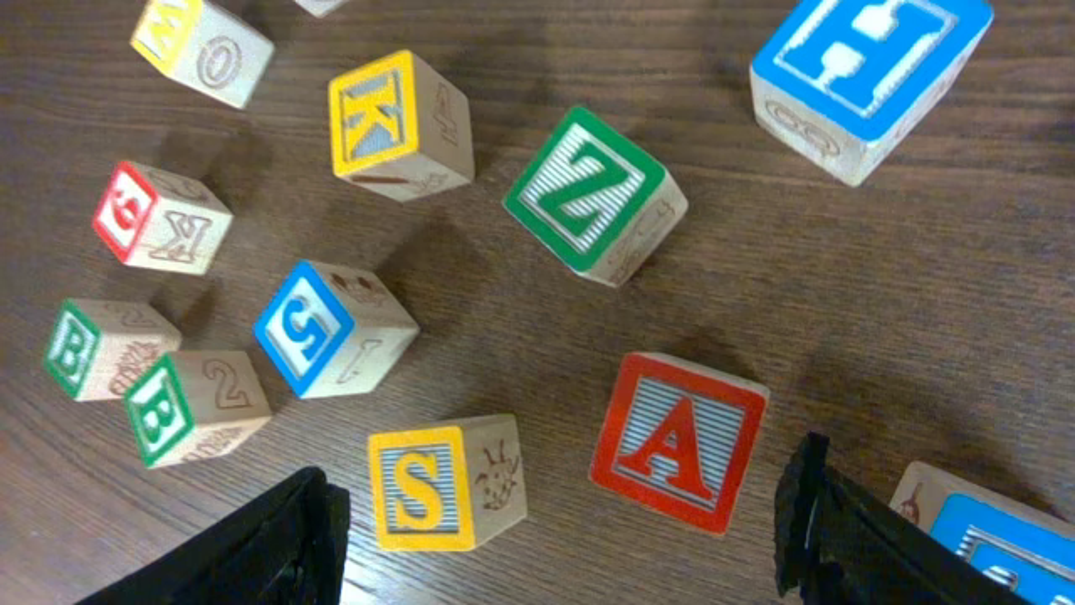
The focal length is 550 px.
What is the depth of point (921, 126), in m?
0.13
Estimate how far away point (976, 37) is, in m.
0.10
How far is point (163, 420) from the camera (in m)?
0.18
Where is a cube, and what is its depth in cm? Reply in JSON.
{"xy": [445, 468], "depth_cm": 13.7}
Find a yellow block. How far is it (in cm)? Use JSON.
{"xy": [372, 93], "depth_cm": 15.6}
